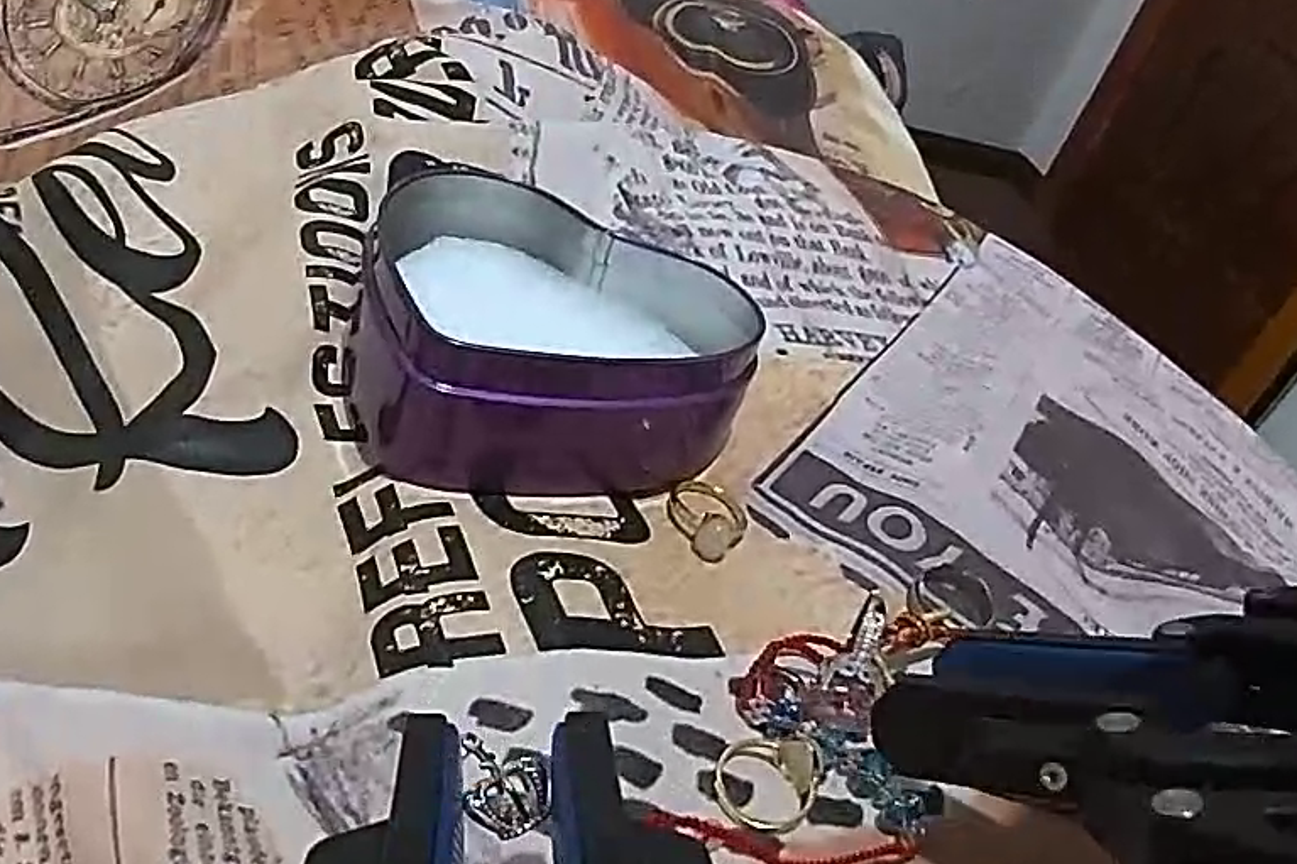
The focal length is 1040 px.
Question: which is nearer, the open heart tin or the silver pendant
Answer: The silver pendant.

Question: What's the grasp width for the open heart tin? A rough figure will do.
Answer: Maybe 91 mm.

Question: How much is the distance from the open heart tin near (560, 377) to the silver pendant near (509, 798)? A rough figure will do.
Answer: Around 87 mm, point to point.

